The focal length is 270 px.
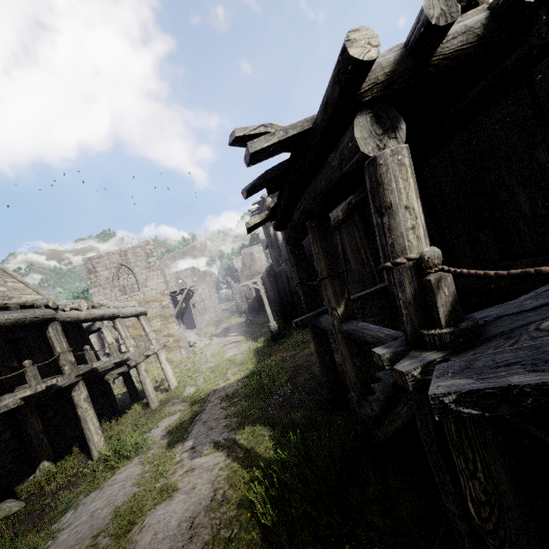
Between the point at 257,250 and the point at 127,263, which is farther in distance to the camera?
the point at 257,250

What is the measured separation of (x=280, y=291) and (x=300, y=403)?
64.5 ft

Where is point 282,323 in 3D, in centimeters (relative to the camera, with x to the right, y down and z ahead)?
(73, 442, 2462)

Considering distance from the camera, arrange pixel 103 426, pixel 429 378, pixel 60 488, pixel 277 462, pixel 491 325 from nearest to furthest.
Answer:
pixel 429 378
pixel 491 325
pixel 277 462
pixel 60 488
pixel 103 426

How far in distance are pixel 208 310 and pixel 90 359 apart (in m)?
39.3

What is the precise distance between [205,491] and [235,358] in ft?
40.4

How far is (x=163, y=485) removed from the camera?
5082 mm

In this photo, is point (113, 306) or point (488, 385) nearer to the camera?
point (488, 385)

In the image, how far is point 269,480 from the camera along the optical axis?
4.41 meters

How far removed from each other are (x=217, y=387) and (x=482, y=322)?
11549 millimetres

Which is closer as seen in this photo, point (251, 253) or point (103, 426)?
point (103, 426)

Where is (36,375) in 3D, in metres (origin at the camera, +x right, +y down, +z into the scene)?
(-6.62, 2.80, 7.63)

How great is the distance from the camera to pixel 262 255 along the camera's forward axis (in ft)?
170

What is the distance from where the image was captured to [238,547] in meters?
3.45

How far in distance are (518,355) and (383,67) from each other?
2623 millimetres

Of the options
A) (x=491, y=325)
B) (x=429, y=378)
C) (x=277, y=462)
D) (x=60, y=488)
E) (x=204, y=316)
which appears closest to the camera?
(x=429, y=378)

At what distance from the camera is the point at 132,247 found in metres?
25.3

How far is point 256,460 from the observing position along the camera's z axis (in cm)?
538

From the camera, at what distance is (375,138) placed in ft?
8.77

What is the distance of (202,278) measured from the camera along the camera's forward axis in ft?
164

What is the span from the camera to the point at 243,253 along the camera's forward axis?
51.5 meters

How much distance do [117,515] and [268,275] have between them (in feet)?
83.7

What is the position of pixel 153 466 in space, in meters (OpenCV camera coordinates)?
(-2.76, 4.36, 6.25)
